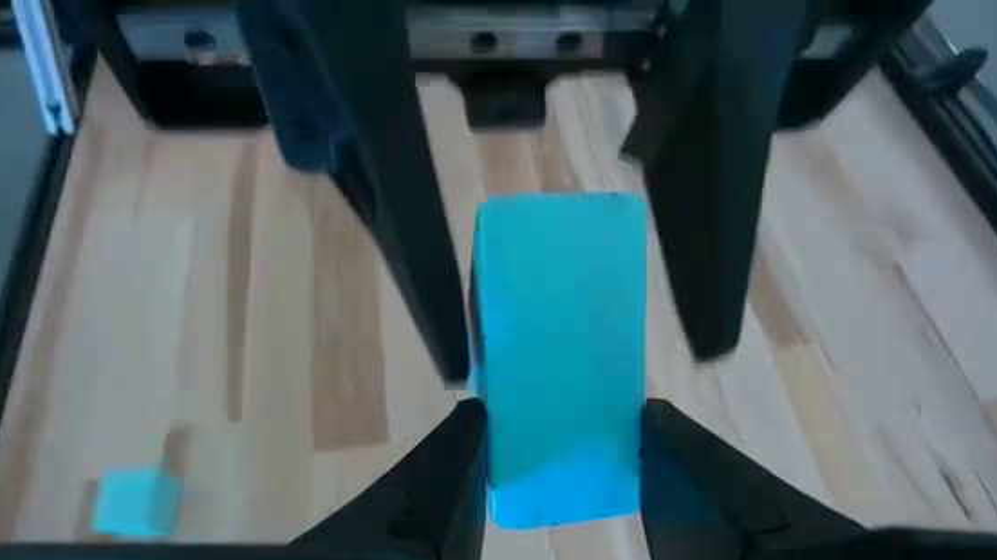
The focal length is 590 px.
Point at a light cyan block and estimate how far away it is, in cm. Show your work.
Location: (557, 262)
Endpoints: (556, 523), (561, 196)
Span in pixels = √((561 - 556)² + (523 - 196)²) = 327 px
Actual span ≈ 5.6 cm
Distance = focal length · actual span / span in pixels = 590 · 5.6 / 327 = 10.1 cm
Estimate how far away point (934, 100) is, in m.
0.53
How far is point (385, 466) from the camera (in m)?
0.35
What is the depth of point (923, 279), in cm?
44.3
